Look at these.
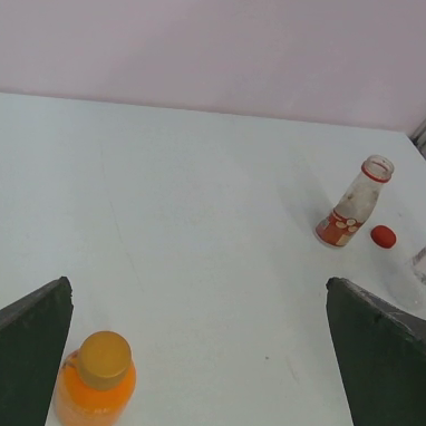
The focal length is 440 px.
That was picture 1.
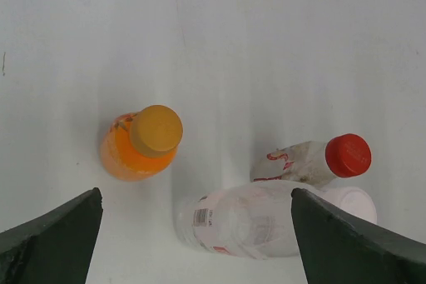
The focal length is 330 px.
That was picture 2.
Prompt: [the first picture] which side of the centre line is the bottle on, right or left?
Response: left

